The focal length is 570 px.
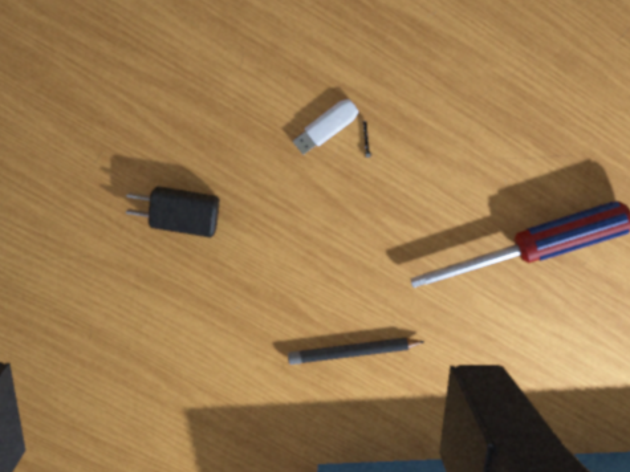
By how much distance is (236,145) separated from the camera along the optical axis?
0.393 metres

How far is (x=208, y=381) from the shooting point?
0.471 m

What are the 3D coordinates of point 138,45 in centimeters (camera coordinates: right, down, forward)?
(-11.6, -12.5, 36.7)

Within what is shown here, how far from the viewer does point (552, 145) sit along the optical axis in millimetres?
390

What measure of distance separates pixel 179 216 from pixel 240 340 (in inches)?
4.70

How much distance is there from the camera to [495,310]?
0.440 m

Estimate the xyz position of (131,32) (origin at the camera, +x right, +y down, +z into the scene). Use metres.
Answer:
(-0.120, -0.133, 0.364)

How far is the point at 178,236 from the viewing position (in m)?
0.421

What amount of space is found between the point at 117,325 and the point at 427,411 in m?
0.263

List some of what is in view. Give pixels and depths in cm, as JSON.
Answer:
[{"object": "bolt", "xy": [366, 141], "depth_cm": 38.7}, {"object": "pen", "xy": [352, 350], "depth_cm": 44.5}, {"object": "USB stick", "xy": [325, 126], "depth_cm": 37.9}, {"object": "screwdriver", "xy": [549, 239], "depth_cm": 39.1}, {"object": "plug", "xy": [179, 211], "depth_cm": 39.2}]

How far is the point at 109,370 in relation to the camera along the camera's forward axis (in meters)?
0.469

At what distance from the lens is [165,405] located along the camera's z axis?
48.2 cm

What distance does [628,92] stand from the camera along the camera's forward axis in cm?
37.5

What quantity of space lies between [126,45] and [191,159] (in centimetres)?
8.6
